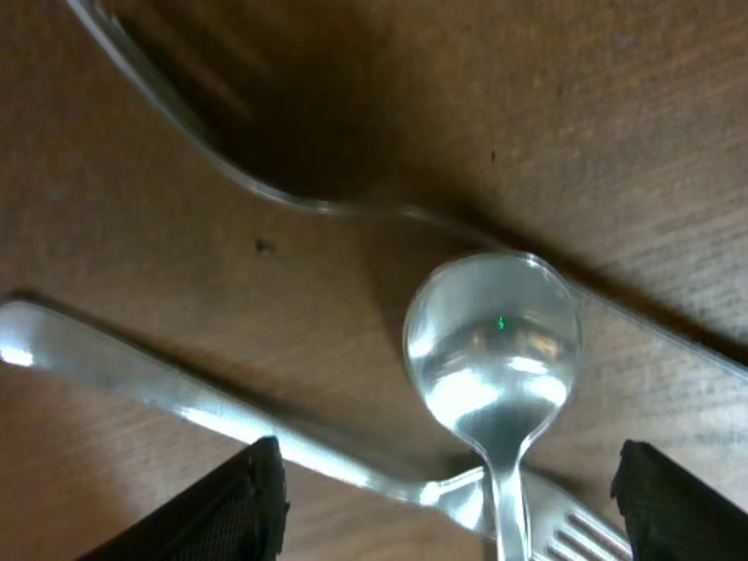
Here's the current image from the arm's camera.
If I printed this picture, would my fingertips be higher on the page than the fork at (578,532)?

Yes.

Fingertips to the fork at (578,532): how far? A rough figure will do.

3 in.

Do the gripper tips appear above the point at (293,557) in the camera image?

Yes.

